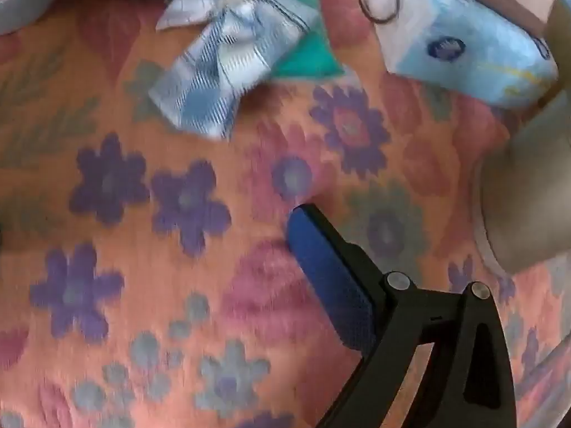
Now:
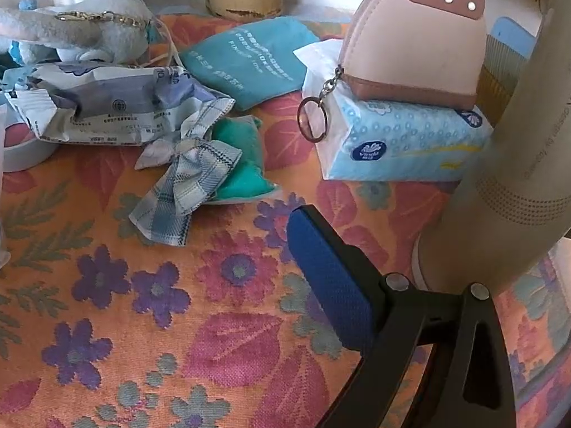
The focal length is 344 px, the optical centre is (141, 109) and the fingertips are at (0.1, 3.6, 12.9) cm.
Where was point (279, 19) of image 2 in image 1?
out of view
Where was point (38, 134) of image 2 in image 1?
out of view
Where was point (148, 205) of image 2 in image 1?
[176, 78]
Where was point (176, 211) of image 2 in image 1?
[222, 88]
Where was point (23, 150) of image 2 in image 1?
[7, 8]
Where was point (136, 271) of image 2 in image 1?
[157, 172]
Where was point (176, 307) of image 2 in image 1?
[211, 227]
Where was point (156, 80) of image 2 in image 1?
out of view
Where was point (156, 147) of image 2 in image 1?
[188, 1]
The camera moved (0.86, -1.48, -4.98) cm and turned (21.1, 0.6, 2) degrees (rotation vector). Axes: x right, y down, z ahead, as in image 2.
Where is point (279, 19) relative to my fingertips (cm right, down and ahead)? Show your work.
Same point in image 1: out of view, so can't triangulate
Depth ≈ 30.7 cm
Right of the camera ≈ 13.5 cm
Down from the camera ≈ -8.7 cm
Offset = (right, down, depth) − fingertips = (13.5, -8.7, 30.7) − (0.1, 3.6, 12.9) = (13.4, -12.3, 17.8) cm
If I closed now, would that point be between the fingertips? no
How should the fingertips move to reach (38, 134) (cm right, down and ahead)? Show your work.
Same point in image 1: out of view, so can't triangulate
Depth ≈ 16.9 cm
Right of the camera ≈ -5.2 cm
Down from the camera ≈ 1.3 cm
Offset = (right, down, depth) − fingertips = (-5.2, 1.3, 16.9) − (0.1, 3.6, 12.9) = (-5.3, -2.3, 4.0) cm
If I closed now, would that point be between the fingertips? no
